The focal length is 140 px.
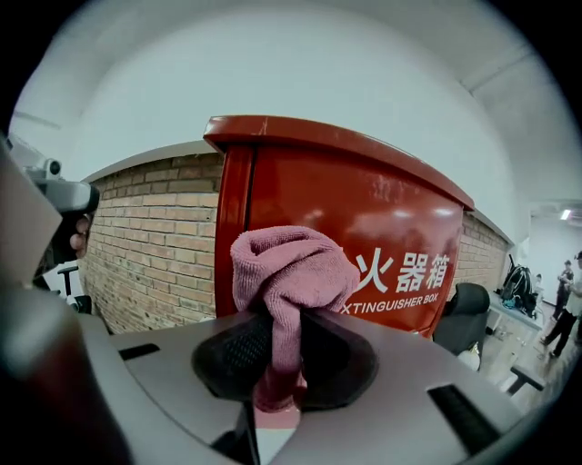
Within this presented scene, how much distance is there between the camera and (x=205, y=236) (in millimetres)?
493

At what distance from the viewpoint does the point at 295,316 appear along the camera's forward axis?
0.083 meters

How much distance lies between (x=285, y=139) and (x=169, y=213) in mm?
639

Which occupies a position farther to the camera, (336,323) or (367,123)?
(367,123)

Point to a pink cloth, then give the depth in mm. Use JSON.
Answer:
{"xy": [286, 273], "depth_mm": 86}

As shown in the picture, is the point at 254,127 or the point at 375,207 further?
the point at 375,207

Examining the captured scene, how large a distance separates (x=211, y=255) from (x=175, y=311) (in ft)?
1.290

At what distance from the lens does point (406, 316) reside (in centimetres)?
12.6

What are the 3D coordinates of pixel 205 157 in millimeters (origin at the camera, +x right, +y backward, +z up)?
(-336, -458, 322)

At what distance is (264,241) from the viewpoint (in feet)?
0.308

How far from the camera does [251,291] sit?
0.085 m

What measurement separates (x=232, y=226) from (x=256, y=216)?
0.069 ft

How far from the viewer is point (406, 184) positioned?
107mm

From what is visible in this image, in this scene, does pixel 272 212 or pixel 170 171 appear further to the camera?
pixel 170 171

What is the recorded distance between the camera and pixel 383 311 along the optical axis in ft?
0.394

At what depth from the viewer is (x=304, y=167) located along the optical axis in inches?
3.98

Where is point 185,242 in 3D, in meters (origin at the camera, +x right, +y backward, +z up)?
(-0.428, -0.491, -0.020)

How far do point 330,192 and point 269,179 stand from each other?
0.049 metres
